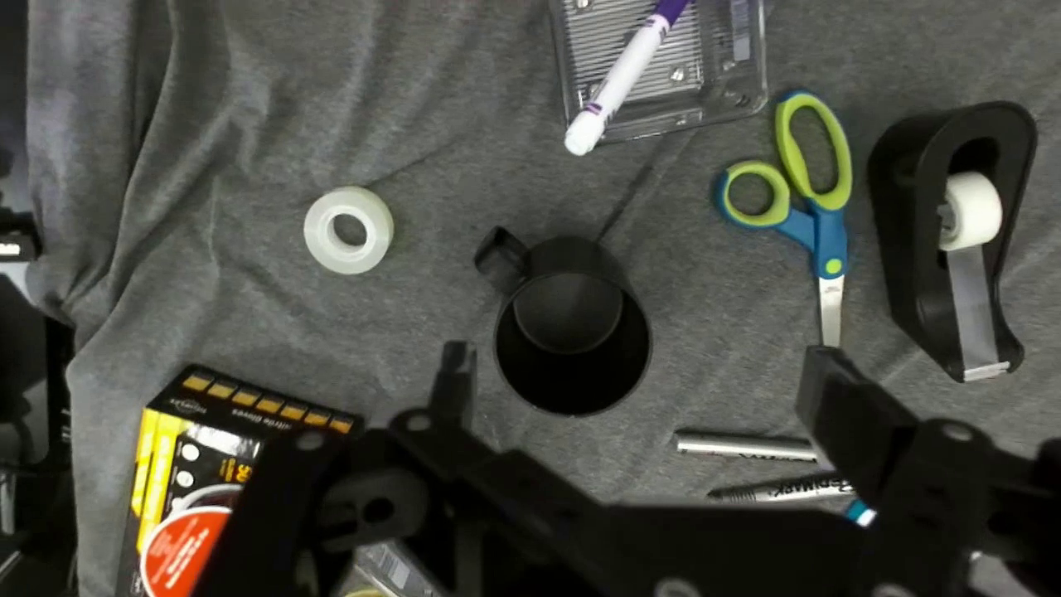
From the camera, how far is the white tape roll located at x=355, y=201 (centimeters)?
38.4 centimeters
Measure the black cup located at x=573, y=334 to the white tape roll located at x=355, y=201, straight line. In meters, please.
0.165 meters
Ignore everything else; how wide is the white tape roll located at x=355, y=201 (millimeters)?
58 millimeters
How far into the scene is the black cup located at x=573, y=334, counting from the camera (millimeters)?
405 millimeters
